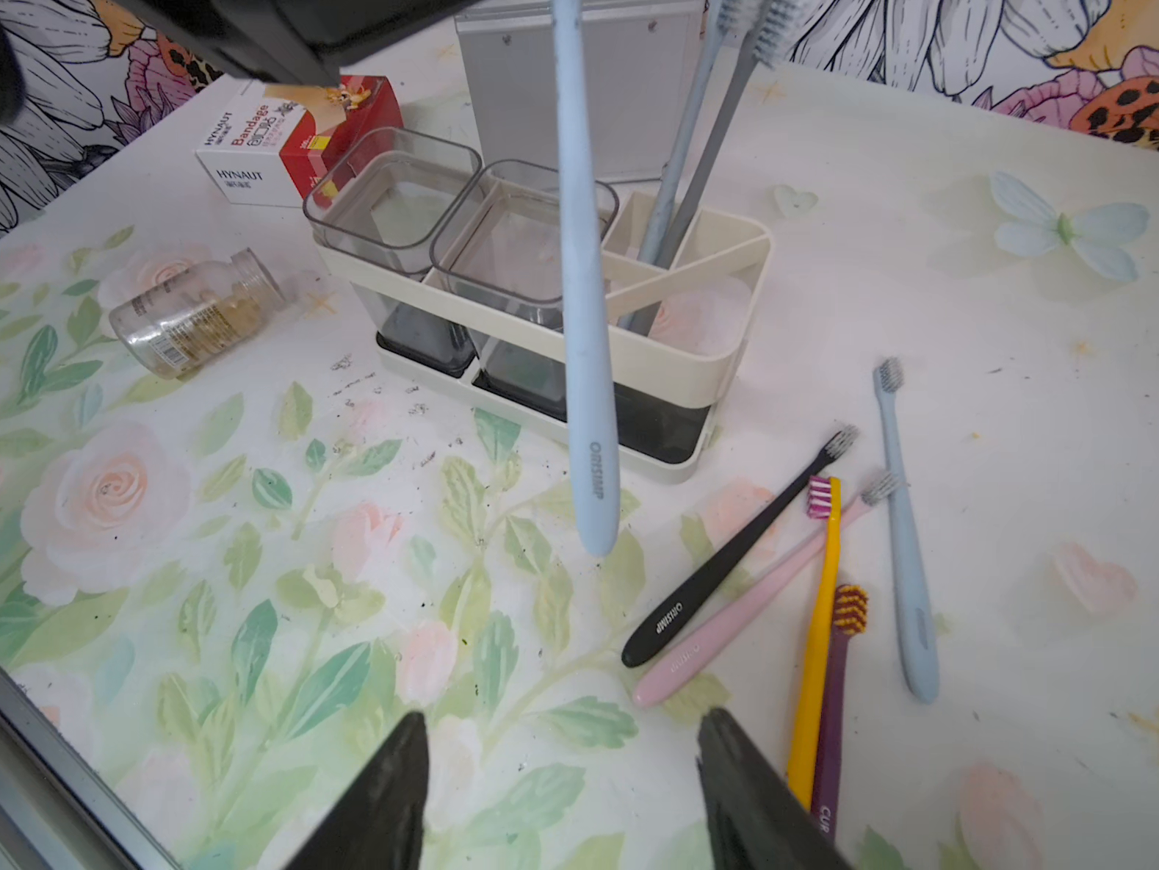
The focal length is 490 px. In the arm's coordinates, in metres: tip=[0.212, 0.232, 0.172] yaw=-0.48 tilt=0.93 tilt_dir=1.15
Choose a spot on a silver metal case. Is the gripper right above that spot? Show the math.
Silver metal case: pixel (636, 102)
Going straight down, the gripper lands at: (591, 722)
Gap right in the image ≈ 0.040 m
Gap up in the image ≈ 0.375 m
Image right, in the arm's axes = (cos(yaw), sin(yaw)) = (cos(-0.48), sin(-0.48)) = (0.887, -0.462)
Image up, in the arm's axes = (-sin(yaw), cos(yaw)) = (0.462, 0.887)
Move = gap right × image right + gap up × image up = 0.040 × (0.887, -0.462) + 0.375 × (0.462, 0.887) = (0.209, 0.314) m
New position = tip + move = (0.212, 0.232) + (0.209, 0.314) = (0.421, 0.546) m
Length of the move = √(0.209² + 0.314²) = 0.377 m
Lined up (within 0.02 m)? 0.377 ≥ 0.02, so no
